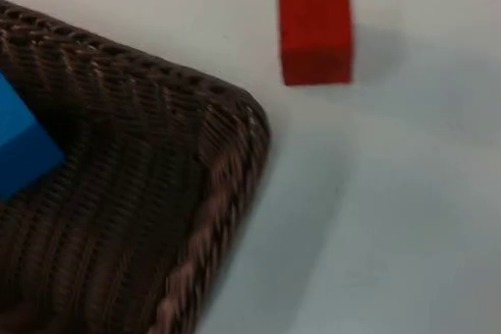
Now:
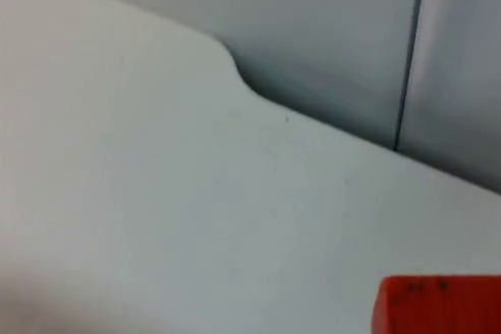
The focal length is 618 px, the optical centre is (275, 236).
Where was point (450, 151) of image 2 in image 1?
out of view
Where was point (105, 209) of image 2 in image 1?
out of view
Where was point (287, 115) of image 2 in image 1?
out of view
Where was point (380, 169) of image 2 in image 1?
out of view
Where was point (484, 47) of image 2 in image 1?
out of view
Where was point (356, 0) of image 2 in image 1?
out of view
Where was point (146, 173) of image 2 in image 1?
out of view
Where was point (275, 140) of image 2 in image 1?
out of view
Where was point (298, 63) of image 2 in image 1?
out of view
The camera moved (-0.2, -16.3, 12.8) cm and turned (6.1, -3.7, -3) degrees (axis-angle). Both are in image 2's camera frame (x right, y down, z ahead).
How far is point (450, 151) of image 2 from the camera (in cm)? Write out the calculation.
Match in image 1: out of view, so can't triangulate
Depth by eye ≈ 40.1 cm
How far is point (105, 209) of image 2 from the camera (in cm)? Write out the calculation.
Match in image 1: out of view, so can't triangulate
Depth by eye ≈ 38.7 cm
